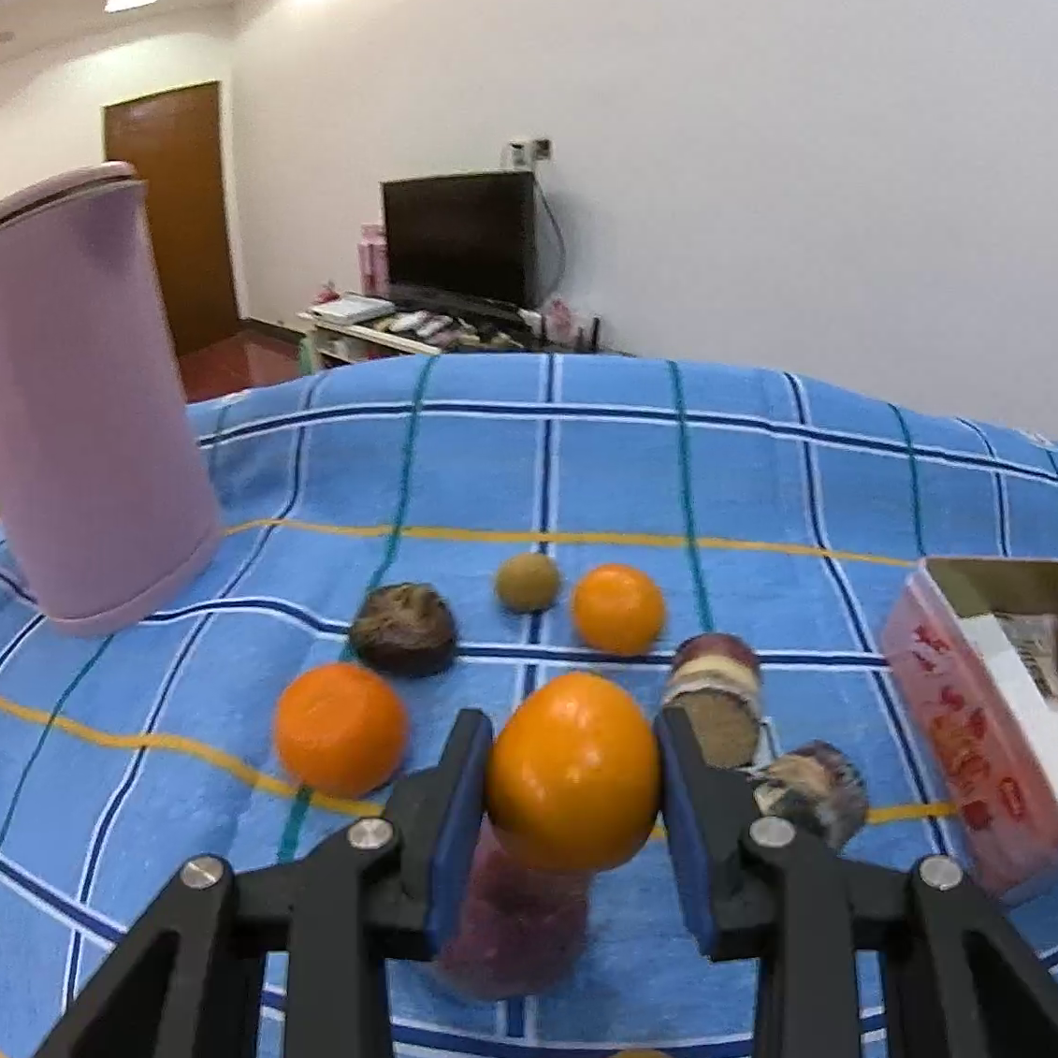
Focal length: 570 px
between the orange @ (574,762) and the blue checked cloth @ (813,493) which is further from camera
Answer:
The blue checked cloth sits farther back.
How wide does the hand have to open to take the orange @ (574,762) in centimeters?
Answer:
Probably around 3.2 cm.
What's the depth to the tall lilac canister @ (80,539) in centimeters?
Answer:
The depth is 20.6 cm.
What's the spatial distance between the blue checked cloth @ (813,493) and the tall lilac canister @ (80,539) in centimeters?
Answer:
Estimated: 40.6 cm.
